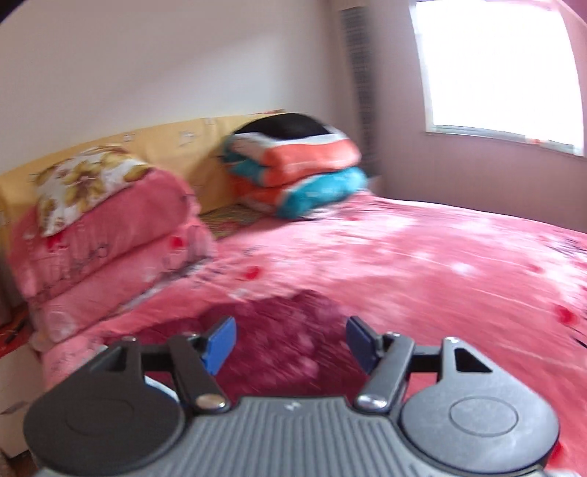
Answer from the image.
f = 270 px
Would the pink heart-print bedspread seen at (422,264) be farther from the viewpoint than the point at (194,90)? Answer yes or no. No
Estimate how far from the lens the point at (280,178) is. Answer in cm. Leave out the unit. 104.2
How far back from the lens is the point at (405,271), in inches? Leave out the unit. 26.3
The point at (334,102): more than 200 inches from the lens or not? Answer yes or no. No
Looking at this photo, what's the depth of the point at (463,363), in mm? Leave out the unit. 72
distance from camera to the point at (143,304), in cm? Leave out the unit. 66.0
